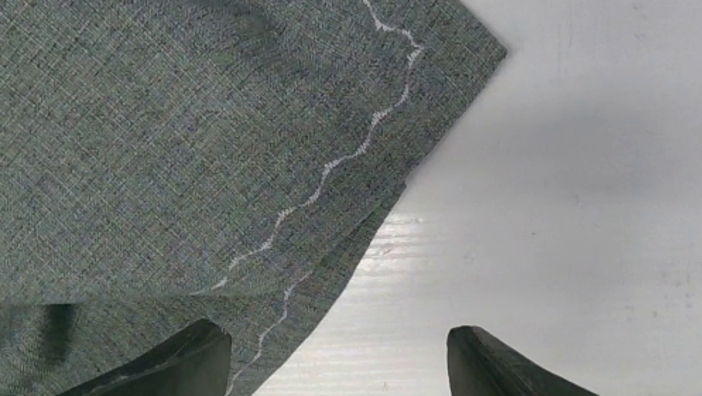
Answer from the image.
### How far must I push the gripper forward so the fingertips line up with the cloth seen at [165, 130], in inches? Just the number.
2.7

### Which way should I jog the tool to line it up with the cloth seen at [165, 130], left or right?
left

